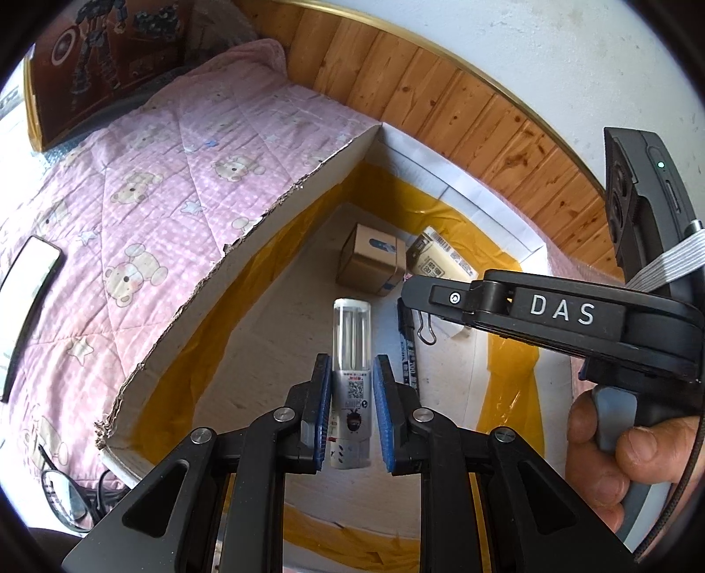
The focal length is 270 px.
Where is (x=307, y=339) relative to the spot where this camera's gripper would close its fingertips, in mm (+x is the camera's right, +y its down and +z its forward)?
(-34, 4, 89)

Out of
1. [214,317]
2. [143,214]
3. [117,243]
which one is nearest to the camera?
[214,317]

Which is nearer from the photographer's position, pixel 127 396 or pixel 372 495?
pixel 127 396

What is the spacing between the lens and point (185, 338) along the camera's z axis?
0.10m

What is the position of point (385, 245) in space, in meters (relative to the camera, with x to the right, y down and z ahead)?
(0.033, -0.042, 0.241)

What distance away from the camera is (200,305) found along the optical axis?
95 millimetres

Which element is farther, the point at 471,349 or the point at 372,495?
the point at 471,349

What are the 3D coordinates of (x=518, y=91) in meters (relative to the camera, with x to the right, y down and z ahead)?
(0.354, -0.417, 0.365)

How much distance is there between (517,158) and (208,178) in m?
0.61

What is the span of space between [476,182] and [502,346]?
16.5cm

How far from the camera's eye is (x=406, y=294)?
144 millimetres

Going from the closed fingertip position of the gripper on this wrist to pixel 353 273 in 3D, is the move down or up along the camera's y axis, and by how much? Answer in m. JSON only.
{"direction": "up", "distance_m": 0.051}

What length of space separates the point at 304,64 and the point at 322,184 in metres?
0.54

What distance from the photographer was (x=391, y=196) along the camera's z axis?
0.914 ft

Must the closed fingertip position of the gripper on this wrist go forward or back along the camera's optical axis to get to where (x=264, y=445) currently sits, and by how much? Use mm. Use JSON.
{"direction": "back", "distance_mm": 66}

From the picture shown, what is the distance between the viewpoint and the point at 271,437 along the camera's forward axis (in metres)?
0.07

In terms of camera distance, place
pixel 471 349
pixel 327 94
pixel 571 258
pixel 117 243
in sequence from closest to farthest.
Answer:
pixel 117 243, pixel 471 349, pixel 327 94, pixel 571 258

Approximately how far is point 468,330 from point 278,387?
0.710ft

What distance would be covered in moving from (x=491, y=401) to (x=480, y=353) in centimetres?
7.1

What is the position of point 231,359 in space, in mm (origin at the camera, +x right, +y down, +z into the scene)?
(-88, 50, 187)

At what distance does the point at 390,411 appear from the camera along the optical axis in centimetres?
8.2

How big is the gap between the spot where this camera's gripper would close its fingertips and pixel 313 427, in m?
0.06

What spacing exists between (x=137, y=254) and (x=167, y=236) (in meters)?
0.04

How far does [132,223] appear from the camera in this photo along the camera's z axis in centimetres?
20.5

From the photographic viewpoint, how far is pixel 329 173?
0.566 feet

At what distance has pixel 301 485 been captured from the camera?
158 mm

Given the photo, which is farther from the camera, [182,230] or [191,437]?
[182,230]
